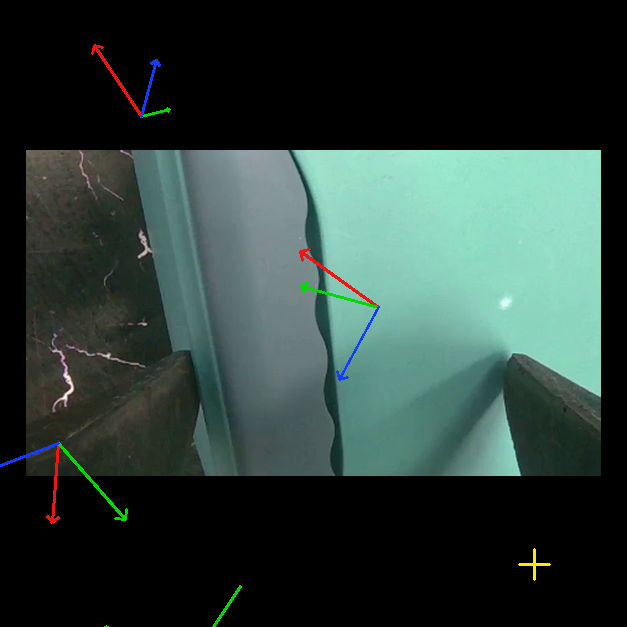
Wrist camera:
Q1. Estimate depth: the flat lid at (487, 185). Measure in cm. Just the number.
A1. 12.2

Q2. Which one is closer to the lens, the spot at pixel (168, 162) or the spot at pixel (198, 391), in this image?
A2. spot at pixel (168, 162)

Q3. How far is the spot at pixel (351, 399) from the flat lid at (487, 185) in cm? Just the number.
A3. 6.0

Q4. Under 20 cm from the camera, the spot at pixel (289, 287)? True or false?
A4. True

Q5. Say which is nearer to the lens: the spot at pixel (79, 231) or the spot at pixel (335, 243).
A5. spot at pixel (335, 243)

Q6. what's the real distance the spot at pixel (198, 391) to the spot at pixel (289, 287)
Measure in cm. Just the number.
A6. 5.0

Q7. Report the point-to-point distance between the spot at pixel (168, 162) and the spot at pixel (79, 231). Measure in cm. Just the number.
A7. 15.0

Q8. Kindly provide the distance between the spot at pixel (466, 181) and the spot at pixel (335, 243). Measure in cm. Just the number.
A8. 3.5

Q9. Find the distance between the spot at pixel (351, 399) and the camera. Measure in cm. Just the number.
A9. 12.6

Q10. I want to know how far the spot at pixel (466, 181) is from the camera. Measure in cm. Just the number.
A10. 12.0

